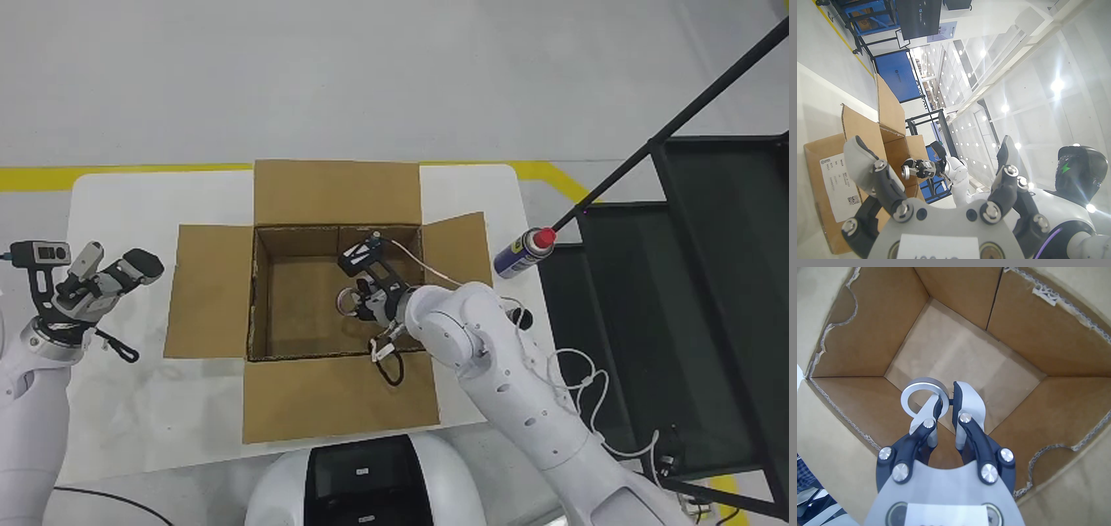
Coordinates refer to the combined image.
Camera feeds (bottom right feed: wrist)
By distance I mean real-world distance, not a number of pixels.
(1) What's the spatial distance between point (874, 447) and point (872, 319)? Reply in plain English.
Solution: About 0.190m, straight-line.
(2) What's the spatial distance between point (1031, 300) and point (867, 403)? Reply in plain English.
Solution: About 0.251m, straight-line.
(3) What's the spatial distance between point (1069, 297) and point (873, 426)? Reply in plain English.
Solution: About 0.247m, straight-line.
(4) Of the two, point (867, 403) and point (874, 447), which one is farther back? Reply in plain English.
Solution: Point (867, 403) is further.
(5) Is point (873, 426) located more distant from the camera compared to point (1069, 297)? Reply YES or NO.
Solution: YES
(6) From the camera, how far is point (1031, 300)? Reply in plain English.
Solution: About 0.101m from the camera.
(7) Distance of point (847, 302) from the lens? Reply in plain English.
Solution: 0.136m, roughly.
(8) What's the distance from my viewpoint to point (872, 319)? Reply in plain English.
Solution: I'd say 0.178m.
